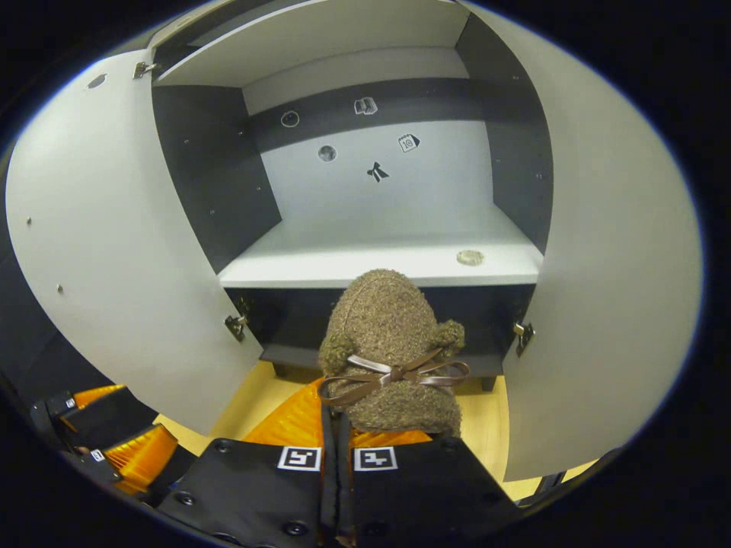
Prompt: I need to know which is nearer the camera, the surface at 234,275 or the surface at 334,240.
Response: The surface at 234,275.

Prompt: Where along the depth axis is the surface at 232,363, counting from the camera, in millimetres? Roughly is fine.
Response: About 336 millimeters.

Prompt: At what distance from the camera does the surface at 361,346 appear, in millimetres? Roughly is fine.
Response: About 120 millimeters.

